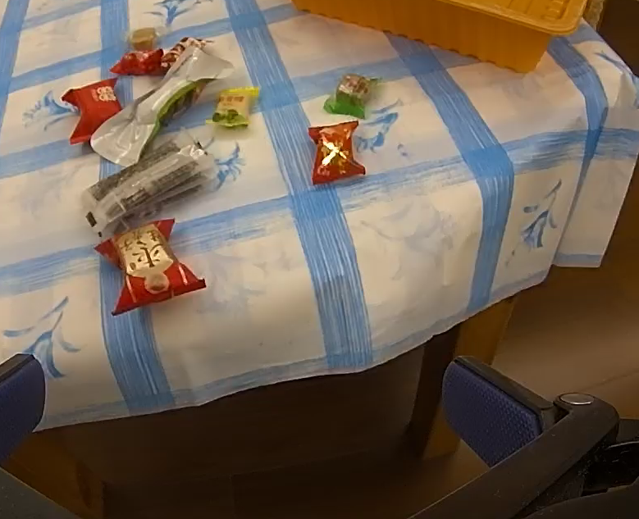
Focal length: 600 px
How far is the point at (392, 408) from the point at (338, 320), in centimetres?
Just about 76.3 cm.

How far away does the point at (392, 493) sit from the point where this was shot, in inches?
Close to 38.7 in.

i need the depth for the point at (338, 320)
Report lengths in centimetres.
Its depth is about 35.0 cm.

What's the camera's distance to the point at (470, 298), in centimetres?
Estimated at 40.3 cm.

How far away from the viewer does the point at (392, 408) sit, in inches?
42.0 in from the camera.

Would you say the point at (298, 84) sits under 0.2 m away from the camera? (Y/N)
N

